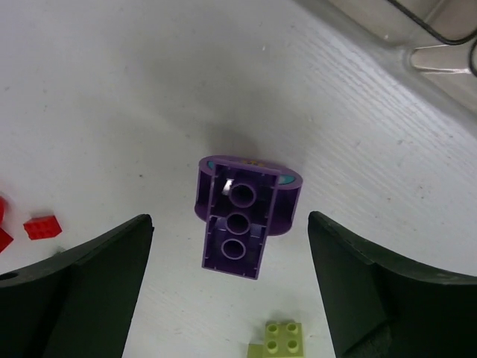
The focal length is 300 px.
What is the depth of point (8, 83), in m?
0.201
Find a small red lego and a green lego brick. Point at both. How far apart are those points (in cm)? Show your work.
Small red lego: at (39, 227), depth ≈ 23.8 cm
Green lego brick: at (284, 338), depth ≈ 23.6 cm
Difference in the image plane ≈ 21.9 cm
Depth difference = 23.8 - 23.6 = 0.2 cm
Total distance = √(difference in the image plane² + depth difference²) = √(21.9² + 0.2²) = 21.9 cm
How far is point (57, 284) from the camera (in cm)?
7.2
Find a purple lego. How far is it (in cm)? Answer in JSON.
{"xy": [247, 198], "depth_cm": 14.3}
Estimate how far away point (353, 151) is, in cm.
18.8
